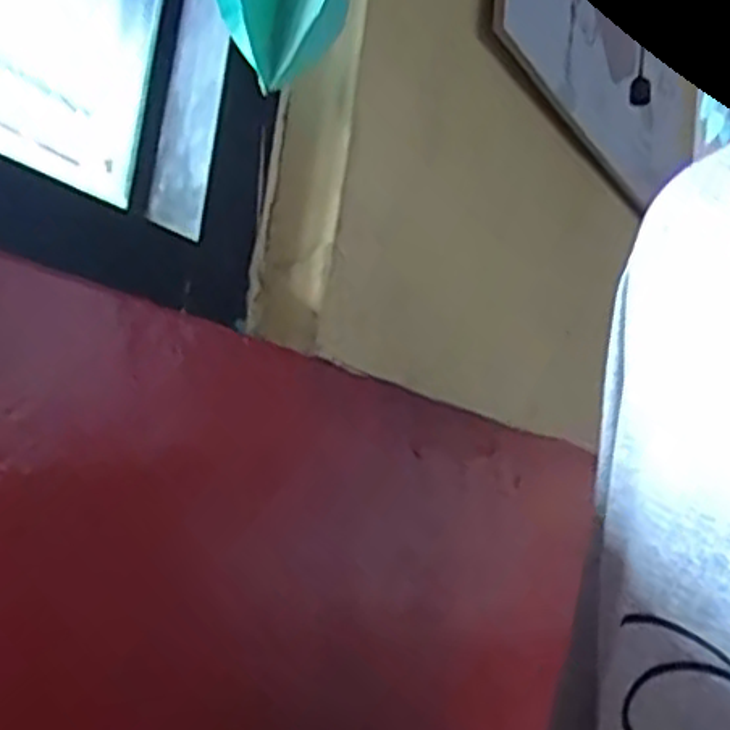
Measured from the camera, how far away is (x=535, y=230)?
0.61 meters

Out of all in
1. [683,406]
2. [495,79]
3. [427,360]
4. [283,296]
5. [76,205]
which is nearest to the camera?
[683,406]

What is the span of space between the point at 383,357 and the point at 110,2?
0.24 m

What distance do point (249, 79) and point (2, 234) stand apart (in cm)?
12.5

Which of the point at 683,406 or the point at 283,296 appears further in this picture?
the point at 283,296

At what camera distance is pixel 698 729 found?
0.731ft

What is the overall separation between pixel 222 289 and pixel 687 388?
7.71 inches

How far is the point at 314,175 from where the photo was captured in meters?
0.41

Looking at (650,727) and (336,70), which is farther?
(336,70)

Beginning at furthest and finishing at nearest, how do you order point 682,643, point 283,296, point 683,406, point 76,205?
point 283,296 → point 76,205 → point 683,406 → point 682,643

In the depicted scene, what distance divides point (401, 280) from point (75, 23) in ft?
0.68

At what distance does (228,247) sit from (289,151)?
0.06 m

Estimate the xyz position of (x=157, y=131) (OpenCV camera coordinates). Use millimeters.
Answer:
(-86, -97, 401)

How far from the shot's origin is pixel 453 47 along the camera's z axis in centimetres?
49.9

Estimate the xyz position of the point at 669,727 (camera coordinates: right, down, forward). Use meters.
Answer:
(0.072, 0.086, 0.231)

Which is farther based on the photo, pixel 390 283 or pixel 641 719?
pixel 390 283

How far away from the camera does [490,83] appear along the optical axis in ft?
1.78

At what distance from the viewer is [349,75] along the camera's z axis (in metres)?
0.42

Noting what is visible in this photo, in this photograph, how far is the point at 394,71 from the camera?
0.44 meters

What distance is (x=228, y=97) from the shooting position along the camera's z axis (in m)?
0.39

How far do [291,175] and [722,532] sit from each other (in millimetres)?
255

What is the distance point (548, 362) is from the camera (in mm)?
631

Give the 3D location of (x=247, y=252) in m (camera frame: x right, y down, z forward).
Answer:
(-0.049, -0.047, 0.408)
